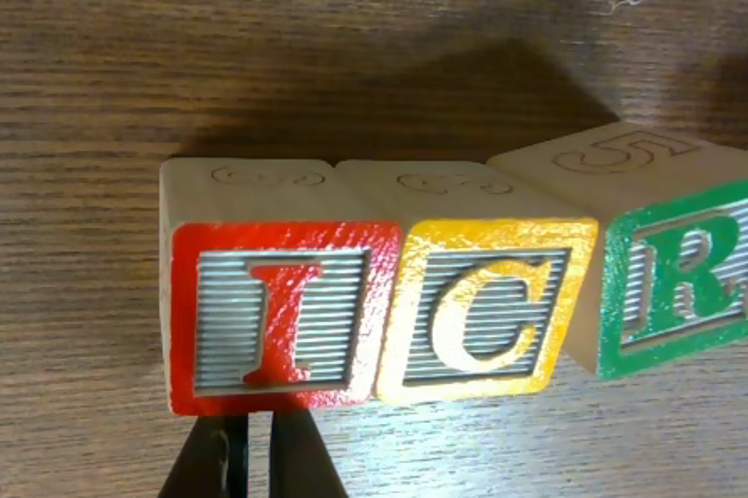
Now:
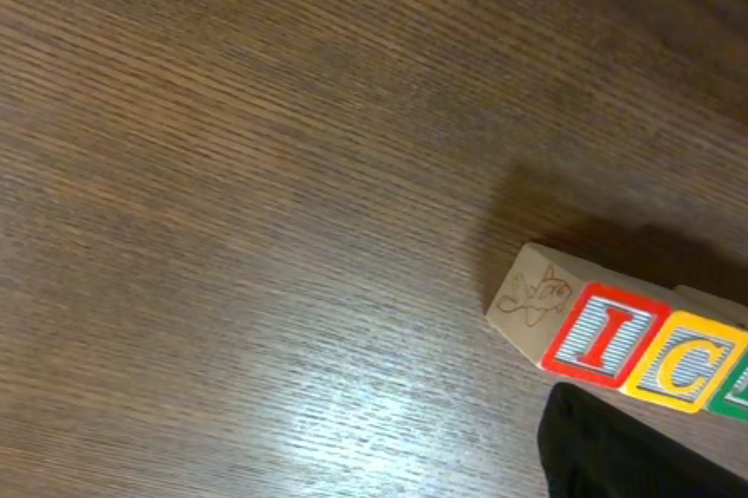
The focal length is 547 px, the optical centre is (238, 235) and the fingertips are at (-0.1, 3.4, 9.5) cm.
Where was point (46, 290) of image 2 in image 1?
out of view
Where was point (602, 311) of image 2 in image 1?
[247, 273]
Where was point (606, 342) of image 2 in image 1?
[288, 330]
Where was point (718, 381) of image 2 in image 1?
[565, 323]
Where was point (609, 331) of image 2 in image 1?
[280, 307]
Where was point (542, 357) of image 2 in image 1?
[173, 399]
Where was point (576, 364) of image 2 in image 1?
[248, 387]
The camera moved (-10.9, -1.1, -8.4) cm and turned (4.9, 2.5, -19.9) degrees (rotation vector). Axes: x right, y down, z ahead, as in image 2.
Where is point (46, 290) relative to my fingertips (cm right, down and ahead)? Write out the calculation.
In image 1: out of view, so can't triangulate
Depth by eye ≈ 16.8 cm
Right of the camera = (x − centre x) × depth ÷ focal length = (46 − 238) × 16.8 ÷ 547 = -5.9 cm
Down from the camera = (y − centre y) × depth ÷ focal length = (290 − 235) × 16.8 ÷ 547 = 1.7 cm
Offset = (right, down, depth) − fingertips = (-5.9, 1.7, 16.8) − (-0.1, 3.4, 9.5) = (-5.8, -1.7, 7.3) cm
Between the fingers? no
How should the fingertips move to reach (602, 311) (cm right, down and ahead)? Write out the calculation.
In image 1: (247, 273)
Lens distortion: small
Without the rotation = (247, 273) rotated by (-4.9, -2.5, 19.9) degrees = (202, 316)
Disparity in x = 202 − 602 = -400 px
Pixels from centre = 202 − 238 = -36 px
Depth = (focal length × move right − pixels from centre × move ahead) ÷ disparity = (547 × (-10.9) − (-36) × (-8.4)) ÷ (-400) = (-5962.3 − 302.4) ÷ (-400) = -6264.7 ÷ (-400) = 15.7 cm
Right of the camera ≈ 10.6 cm
Down from the camera ≈ 2.2 cm
Offset = (right, down, depth) − fingertips = (10.6, 2.2, 15.7) − (-0.1, 3.4, 9.5) = (10.7, -1.2, 6.2) cm
Between the fingers? no
